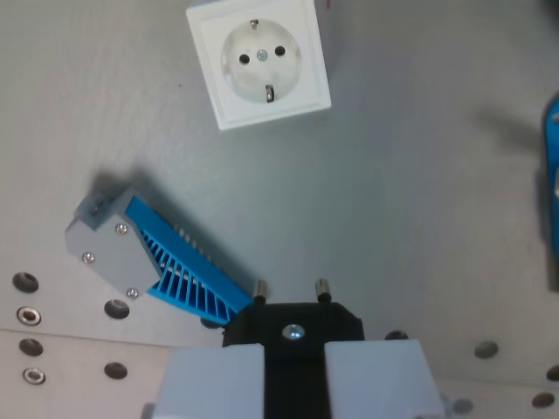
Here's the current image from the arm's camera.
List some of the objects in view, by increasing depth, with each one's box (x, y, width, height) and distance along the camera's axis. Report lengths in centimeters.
white power socket: [187, 0, 144, 130], 27.0 cm
blue plastic part: [126, 197, 126, 127], 34.2 cm

